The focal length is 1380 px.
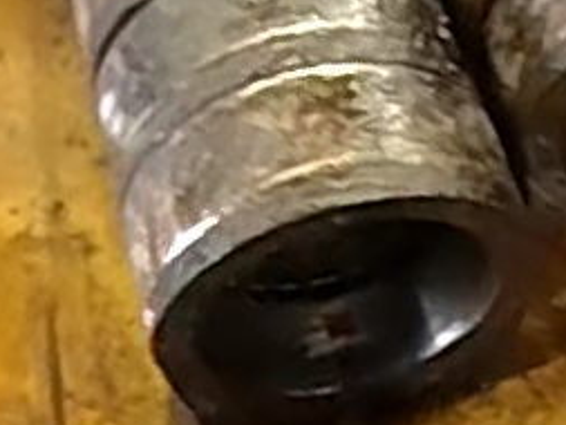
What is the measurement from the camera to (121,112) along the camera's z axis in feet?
2.633

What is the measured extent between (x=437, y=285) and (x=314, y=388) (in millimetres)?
108

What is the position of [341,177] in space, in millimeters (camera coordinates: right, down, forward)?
(30, -18, 706)

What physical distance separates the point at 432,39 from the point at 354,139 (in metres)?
0.108

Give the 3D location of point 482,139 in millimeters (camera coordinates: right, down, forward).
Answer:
(111, -41, 766)

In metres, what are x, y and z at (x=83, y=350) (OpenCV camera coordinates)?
(-0.130, 0.091, 0.922)

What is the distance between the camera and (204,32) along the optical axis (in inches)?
30.37

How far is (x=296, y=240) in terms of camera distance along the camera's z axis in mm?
873

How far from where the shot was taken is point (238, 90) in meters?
0.742

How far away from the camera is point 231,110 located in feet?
2.408

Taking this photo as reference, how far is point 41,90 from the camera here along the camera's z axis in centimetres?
103.8

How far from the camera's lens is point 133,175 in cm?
78.6

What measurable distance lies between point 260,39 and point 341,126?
0.072m

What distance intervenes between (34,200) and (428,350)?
1.055ft

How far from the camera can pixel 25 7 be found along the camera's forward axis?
108.2 cm

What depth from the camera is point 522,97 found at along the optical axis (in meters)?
0.822
